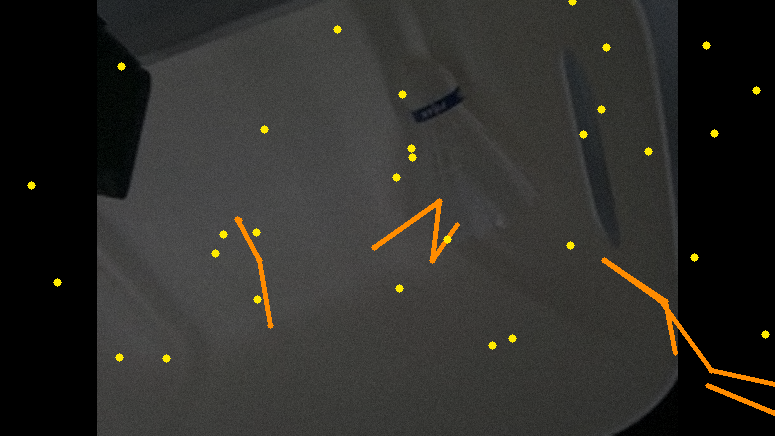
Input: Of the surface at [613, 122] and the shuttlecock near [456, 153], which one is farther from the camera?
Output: The shuttlecock near [456, 153]
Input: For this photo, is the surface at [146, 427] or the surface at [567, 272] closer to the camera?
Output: The surface at [567, 272]
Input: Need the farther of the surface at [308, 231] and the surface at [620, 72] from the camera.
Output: The surface at [308, 231]
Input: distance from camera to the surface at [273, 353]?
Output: 316mm
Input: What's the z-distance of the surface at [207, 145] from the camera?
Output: 278mm
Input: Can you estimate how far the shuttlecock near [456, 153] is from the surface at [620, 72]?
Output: 122mm
